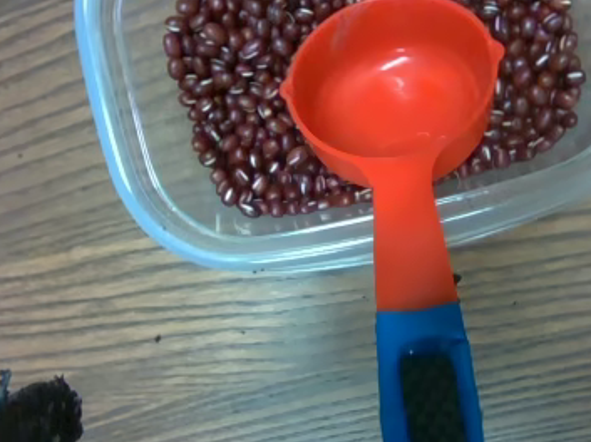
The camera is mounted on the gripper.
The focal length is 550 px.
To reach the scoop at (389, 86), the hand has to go right.
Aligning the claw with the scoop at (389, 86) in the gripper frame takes 14 mm to the right and 34 mm up.
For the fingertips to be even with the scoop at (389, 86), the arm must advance 115 mm.
